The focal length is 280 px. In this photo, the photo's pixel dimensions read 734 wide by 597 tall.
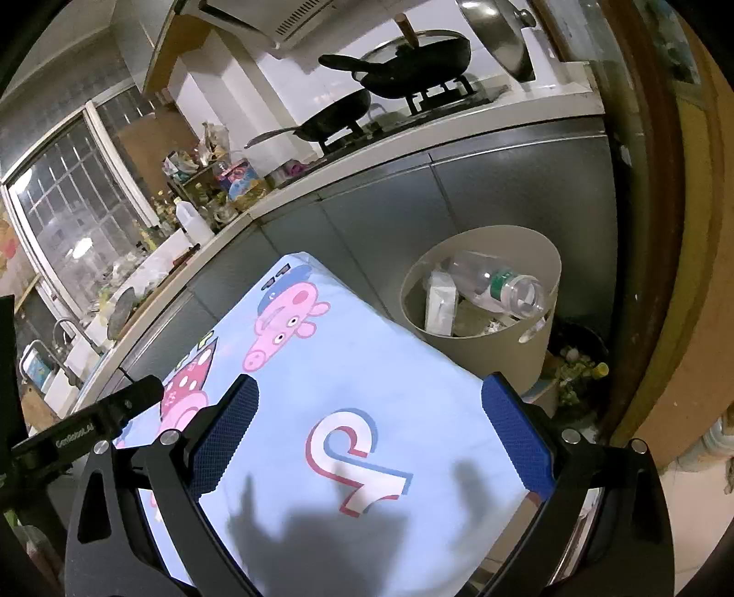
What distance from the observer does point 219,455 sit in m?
0.076

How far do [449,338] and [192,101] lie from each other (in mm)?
1733

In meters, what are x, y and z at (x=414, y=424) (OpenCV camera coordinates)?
(0.038, 0.103, 0.216)

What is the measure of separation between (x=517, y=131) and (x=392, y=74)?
12.50 inches

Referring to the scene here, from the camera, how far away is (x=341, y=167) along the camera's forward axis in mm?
645

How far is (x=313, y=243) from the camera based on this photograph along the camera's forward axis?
953 mm

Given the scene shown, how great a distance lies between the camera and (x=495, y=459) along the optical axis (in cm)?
16.5

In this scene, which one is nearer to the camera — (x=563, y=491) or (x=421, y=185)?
(x=563, y=491)

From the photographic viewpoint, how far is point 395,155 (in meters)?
0.548

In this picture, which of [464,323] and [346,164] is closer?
[464,323]

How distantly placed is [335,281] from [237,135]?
1263 mm

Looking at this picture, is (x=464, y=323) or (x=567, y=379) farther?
(x=567, y=379)

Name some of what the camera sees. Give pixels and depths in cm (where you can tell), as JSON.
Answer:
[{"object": "beige waste bin", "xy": [519, 257], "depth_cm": 36.9}, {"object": "clear plastic bottle", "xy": [500, 285]}, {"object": "white packet", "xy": [441, 299], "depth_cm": 32.8}]

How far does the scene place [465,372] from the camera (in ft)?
0.736

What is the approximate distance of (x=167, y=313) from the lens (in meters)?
0.793

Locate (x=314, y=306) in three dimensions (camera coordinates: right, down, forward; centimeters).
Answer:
(-8.0, 1.0, 41.5)

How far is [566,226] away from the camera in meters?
0.447

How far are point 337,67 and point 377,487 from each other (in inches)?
25.12
